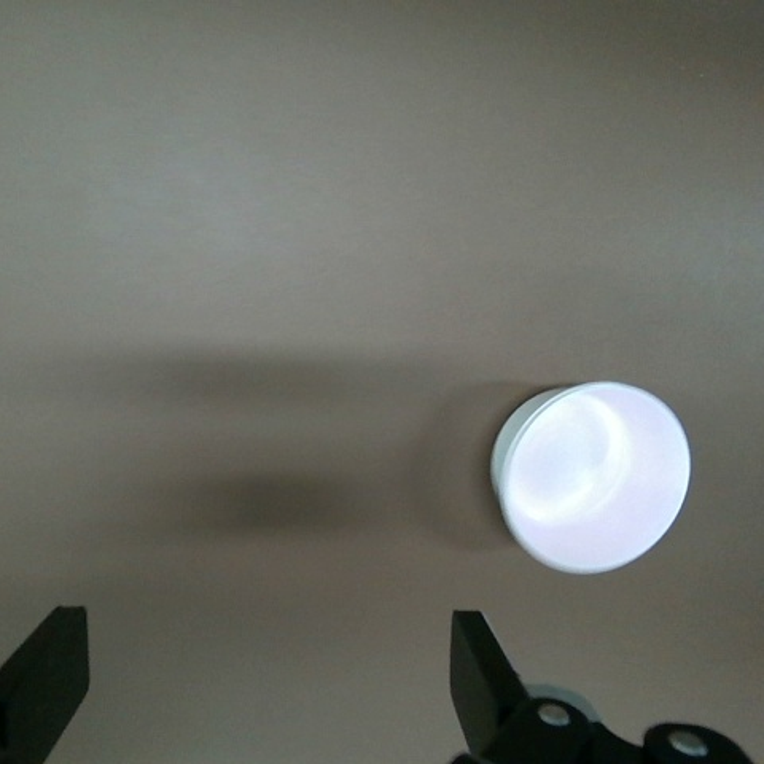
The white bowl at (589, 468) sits 32.8 cm from the gripper's fingertips.
